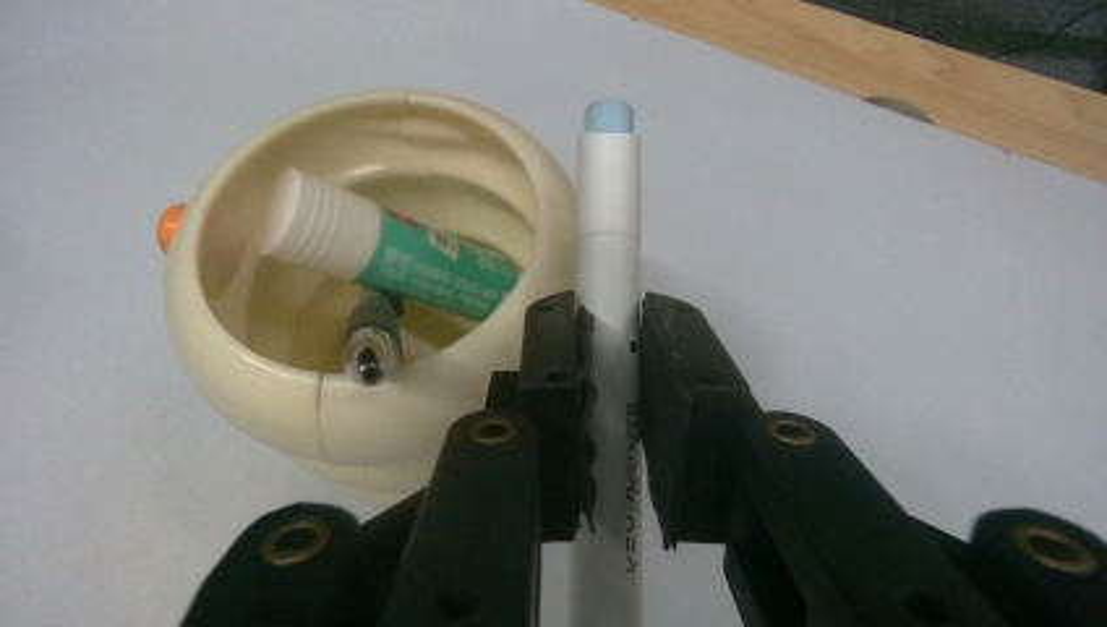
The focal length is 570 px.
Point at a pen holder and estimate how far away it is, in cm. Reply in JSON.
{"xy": [416, 150], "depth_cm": 17.0}
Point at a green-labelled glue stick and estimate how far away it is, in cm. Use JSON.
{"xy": [332, 233], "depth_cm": 15.4}
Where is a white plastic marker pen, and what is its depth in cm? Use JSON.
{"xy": [609, 212], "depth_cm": 9.7}
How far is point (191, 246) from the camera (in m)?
0.128
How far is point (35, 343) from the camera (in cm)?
22.2
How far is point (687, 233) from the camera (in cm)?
24.9
